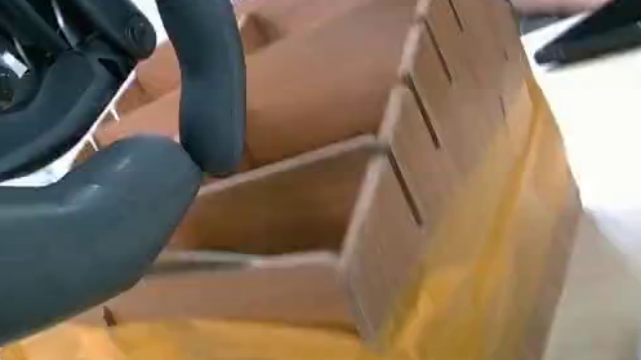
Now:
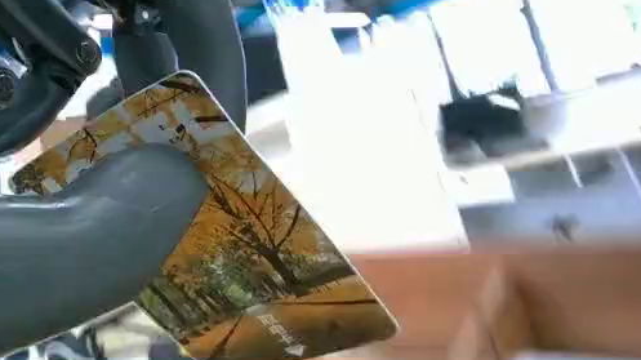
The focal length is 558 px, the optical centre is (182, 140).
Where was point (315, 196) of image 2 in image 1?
hidden
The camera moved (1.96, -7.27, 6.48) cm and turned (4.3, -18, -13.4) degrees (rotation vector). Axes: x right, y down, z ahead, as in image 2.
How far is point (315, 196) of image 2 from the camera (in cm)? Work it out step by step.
Match in image 1: hidden, so can't triangulate
Estimated depth ≈ 49.8 cm
